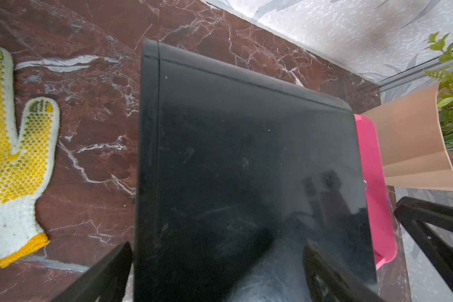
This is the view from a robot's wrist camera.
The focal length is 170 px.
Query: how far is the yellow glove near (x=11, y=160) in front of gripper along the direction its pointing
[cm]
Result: 9.8 centimeters
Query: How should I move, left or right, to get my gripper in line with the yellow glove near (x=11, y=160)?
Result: left
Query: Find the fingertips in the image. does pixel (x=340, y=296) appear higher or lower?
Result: lower
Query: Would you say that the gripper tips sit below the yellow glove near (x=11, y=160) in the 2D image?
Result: yes
